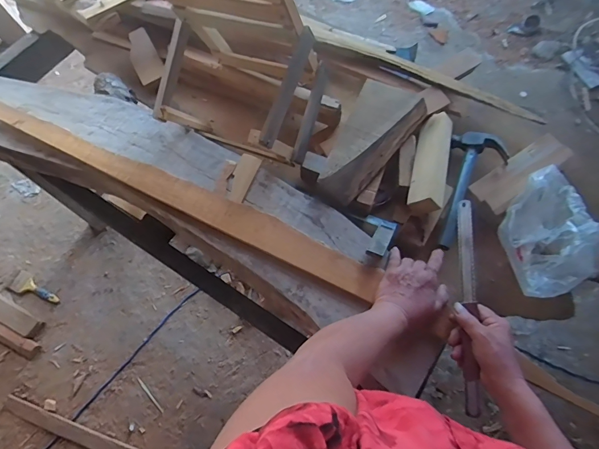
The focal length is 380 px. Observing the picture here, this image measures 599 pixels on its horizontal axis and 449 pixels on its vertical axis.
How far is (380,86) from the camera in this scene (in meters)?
0.724

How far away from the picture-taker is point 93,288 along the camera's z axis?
1371mm

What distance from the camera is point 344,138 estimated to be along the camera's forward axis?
26.51 inches

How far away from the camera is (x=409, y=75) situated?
0.776 metres

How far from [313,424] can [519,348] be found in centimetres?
144.1

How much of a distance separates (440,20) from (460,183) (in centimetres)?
165.1

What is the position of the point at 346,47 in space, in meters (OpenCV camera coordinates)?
(0.097, -0.366, 0.794)

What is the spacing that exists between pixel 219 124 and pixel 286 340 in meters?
0.451

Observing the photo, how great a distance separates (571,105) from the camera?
1.758 meters

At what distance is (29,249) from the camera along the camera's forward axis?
145.1cm

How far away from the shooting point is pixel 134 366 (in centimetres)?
128.3

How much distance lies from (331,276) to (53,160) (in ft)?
1.735

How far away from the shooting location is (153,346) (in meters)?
1.306

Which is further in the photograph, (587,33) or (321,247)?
(587,33)

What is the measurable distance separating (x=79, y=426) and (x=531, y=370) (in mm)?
1294

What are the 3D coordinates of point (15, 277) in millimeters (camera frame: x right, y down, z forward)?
(-1036, 192, 1398)

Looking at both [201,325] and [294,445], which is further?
[201,325]

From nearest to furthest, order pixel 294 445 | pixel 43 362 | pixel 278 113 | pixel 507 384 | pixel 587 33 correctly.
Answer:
pixel 294 445 < pixel 507 384 < pixel 278 113 < pixel 43 362 < pixel 587 33

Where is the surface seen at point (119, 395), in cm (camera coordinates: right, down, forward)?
(-58.4, 55.5, 124.8)

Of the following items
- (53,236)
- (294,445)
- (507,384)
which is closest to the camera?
(294,445)

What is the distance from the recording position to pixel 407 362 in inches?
22.18

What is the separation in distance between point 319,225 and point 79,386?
1108 millimetres

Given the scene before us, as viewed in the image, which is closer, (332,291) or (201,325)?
(332,291)
